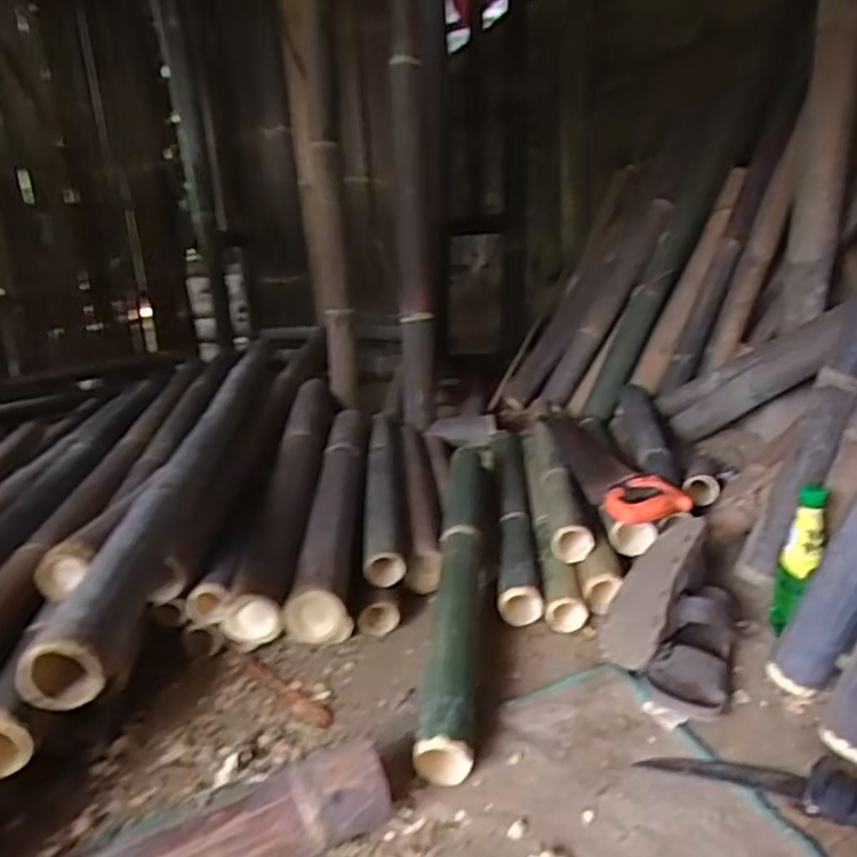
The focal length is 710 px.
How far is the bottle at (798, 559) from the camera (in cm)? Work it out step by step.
Edges: (824, 484), (774, 635)
True span ≈ 21.0 cm
Apparent span = √((824 - 774)² + (635 - 484)²) = 159 px
Depth = focal length × true span / apparent span = 710 × 21.0 / 159 = 93.8 cm
